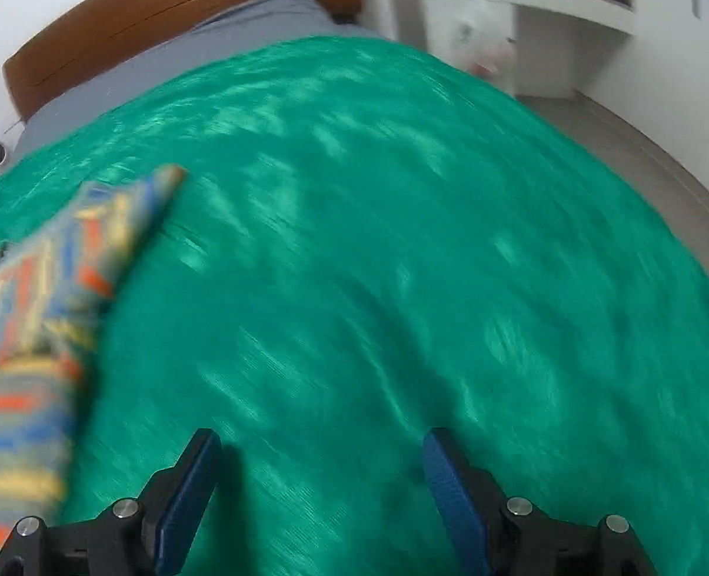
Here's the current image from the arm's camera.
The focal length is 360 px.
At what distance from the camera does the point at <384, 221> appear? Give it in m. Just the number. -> 0.176
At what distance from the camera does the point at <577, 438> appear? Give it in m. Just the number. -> 0.093
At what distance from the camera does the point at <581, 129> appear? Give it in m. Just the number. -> 1.416
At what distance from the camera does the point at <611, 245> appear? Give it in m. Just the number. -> 0.145
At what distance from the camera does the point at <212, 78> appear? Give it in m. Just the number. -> 0.572
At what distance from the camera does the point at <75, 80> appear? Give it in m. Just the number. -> 1.107
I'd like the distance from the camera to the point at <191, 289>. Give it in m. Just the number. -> 0.169
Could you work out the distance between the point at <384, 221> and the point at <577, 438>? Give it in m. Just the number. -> 0.128
